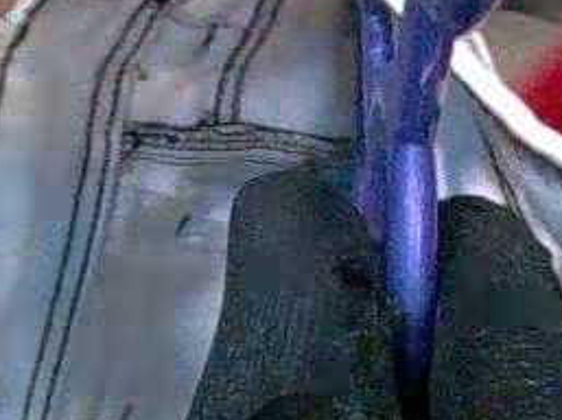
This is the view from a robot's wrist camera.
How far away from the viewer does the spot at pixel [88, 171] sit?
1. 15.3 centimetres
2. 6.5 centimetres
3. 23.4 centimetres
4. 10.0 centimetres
1.

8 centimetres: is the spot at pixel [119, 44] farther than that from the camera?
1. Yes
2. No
1.

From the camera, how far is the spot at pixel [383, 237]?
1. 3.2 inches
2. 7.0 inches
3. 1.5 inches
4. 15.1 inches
1.

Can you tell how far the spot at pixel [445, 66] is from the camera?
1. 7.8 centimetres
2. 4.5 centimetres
1.

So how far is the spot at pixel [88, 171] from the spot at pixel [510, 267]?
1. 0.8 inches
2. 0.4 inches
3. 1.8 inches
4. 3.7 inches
4.

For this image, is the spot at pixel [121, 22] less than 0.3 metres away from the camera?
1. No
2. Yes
2.

